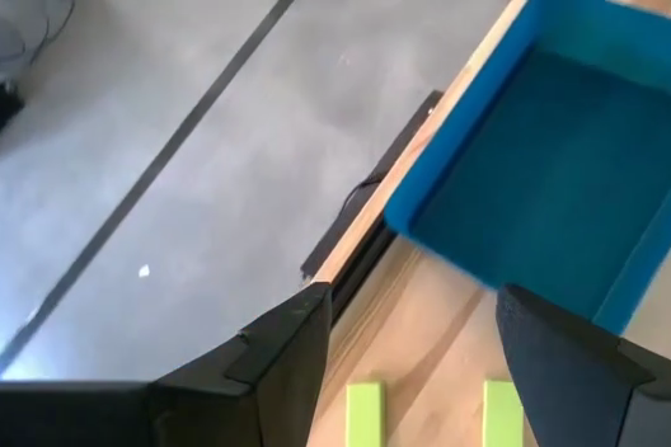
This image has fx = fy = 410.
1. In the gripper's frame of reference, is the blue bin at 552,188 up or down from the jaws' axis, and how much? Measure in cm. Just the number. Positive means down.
3.1
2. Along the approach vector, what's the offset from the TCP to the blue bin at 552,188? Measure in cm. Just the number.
25.5
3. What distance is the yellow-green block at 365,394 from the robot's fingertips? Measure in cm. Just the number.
25.3
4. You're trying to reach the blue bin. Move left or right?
right
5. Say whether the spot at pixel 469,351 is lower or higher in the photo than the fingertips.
lower
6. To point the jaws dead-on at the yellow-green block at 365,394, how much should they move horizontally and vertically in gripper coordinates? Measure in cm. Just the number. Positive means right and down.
(-2.6, 18.3)
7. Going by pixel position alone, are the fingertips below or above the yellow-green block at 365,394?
above
